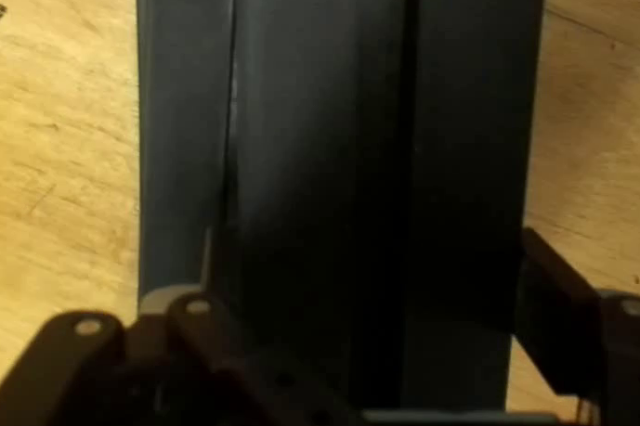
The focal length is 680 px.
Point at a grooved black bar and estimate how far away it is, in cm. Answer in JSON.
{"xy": [477, 1], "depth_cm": 13.6}
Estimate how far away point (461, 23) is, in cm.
13.7
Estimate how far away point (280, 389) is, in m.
0.092
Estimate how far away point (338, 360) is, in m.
0.151
